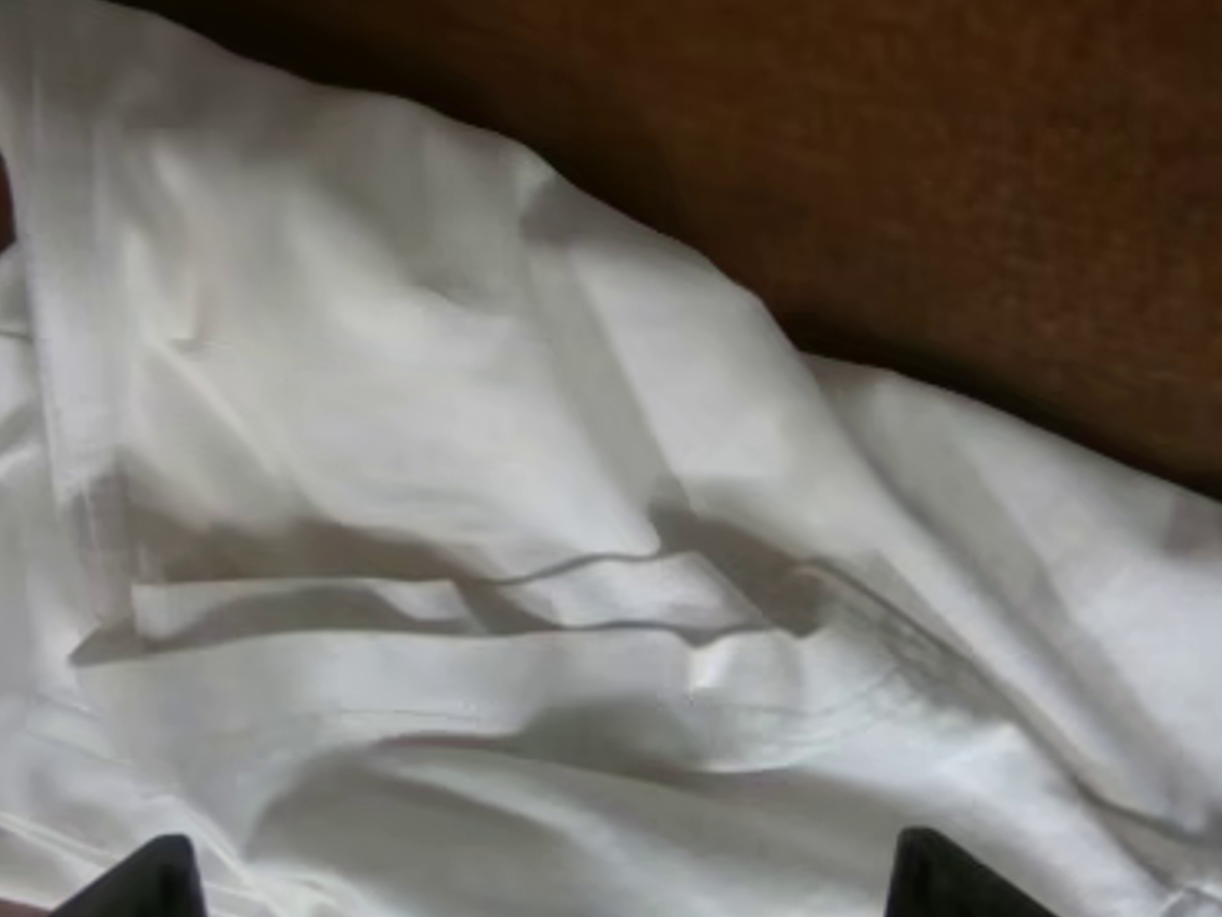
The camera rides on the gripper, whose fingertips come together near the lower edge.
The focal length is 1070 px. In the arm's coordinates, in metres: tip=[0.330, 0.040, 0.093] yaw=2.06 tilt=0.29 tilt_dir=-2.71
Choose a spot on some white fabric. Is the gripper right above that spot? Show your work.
White fabric: pixel (408, 573)
Spot straight below the gripper: (542, 622)
Offset right in the image: about -0.023 m
Offset up in the image: about 0.008 m
Image right, in the arm's axes = (cos(yaw), sin(yaw)) = (cos(2.06), sin(2.06)) = (-0.470, 0.883)
Image up, in the arm's axes = (-sin(yaw), cos(yaw)) = (-0.883, -0.470)
Move = offset right * image right + offset up * image up = -0.023 * (-0.470, 0.883) + 0.008 * (-0.883, -0.470) = (0.004, -0.024) m
Target = tip + move = (0.330, 0.040) + (0.004, -0.024) = (0.334, 0.016) m
Length of the move = sqrt(0.004^2 + (-0.024)^2) = 0.024 m
Lined up (within 0.02 m)? 0.024 >= 0.02, so no
